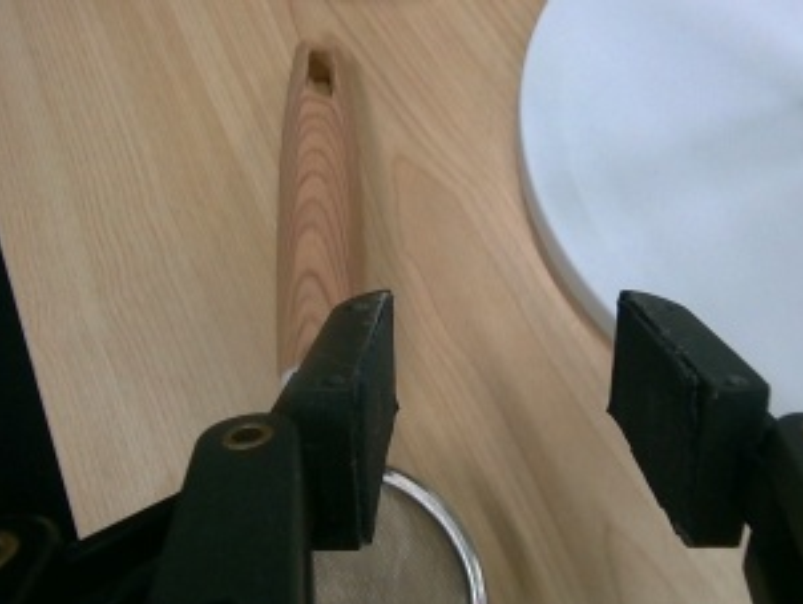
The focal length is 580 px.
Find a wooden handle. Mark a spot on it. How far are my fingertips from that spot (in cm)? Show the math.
Where the fingertips would meet: at (517, 352), depth ≈ 11.2 cm
Wooden handle: at (317, 206), depth ≈ 15.6 cm
Ahead = object depth - fingertip depth = 15.6 - 11.2 = 4.4 cm
Right of the fingertips ≈ -5.0 cm
Down from the fingertips ≈ -3.7 cm
Straight-line distance = √(ahead² + right² + down²) = √(4.4² + (-5.0)² + (-3.7)²) = 7.6 cm
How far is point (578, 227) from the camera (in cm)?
16.5
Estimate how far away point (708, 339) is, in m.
0.082
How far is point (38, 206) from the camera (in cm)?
18.9
